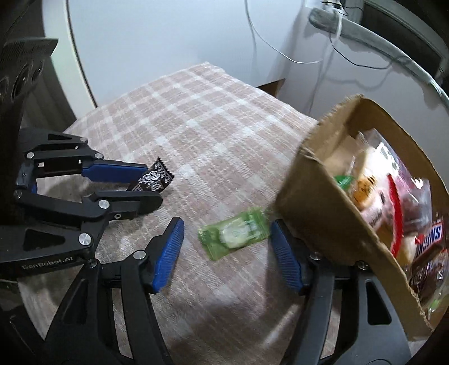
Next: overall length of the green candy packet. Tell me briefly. Roughly 0.052 metres at its longest.
